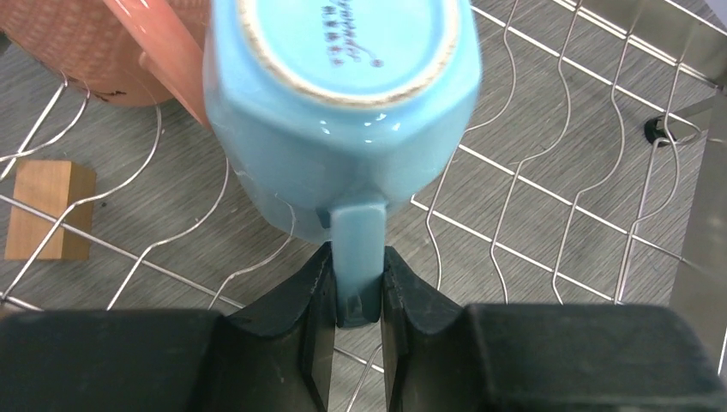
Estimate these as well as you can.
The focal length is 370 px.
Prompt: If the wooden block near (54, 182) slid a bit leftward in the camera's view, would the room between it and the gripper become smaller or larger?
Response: larger

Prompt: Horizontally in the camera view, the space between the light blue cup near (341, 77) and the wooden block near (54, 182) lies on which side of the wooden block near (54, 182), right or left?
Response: right

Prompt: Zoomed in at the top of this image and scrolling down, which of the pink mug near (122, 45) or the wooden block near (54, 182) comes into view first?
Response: the pink mug

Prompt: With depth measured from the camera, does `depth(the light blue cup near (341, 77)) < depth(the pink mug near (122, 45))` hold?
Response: yes

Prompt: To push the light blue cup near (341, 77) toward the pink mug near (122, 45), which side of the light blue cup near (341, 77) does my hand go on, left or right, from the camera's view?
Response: right

